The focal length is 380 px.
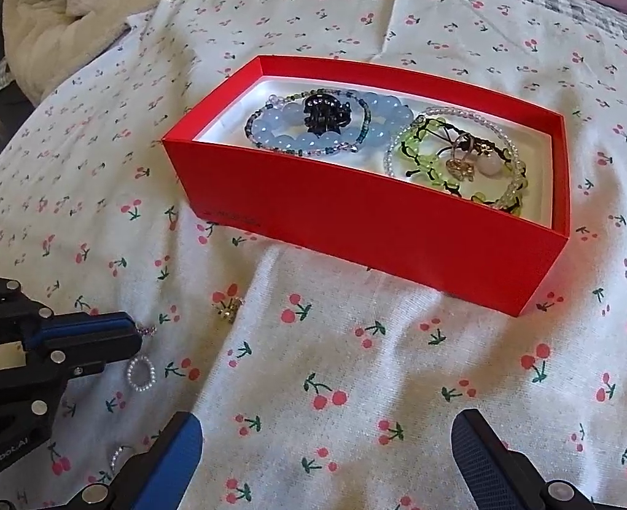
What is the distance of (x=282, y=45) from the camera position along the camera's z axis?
0.300 metres

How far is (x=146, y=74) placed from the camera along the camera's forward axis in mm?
339

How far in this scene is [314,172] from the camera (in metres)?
0.143

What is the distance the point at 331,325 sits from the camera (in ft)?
0.531

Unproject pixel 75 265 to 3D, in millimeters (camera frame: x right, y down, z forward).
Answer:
(-151, 1, 207)

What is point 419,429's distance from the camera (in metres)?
0.132

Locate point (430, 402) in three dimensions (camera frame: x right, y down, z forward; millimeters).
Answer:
(46, 57, 137)

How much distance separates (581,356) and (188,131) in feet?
0.695

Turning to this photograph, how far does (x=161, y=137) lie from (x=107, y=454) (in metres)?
0.212

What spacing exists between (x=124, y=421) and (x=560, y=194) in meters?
0.217

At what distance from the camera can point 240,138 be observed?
18.2 centimetres

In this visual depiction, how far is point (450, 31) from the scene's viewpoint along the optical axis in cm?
28.7

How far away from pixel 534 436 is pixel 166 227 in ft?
0.697

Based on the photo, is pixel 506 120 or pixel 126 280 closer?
pixel 506 120

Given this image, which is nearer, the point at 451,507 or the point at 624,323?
the point at 451,507

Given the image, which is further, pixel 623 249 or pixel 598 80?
pixel 598 80

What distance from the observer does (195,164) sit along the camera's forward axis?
171 millimetres

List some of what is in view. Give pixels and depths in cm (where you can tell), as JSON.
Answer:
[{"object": "small pearl ring", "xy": [141, 372]}, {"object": "gold earring", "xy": [228, 307], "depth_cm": 17.6}, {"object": "blue bead bracelet", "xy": [289, 126]}, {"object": "red box", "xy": [376, 226], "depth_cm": 15.1}]
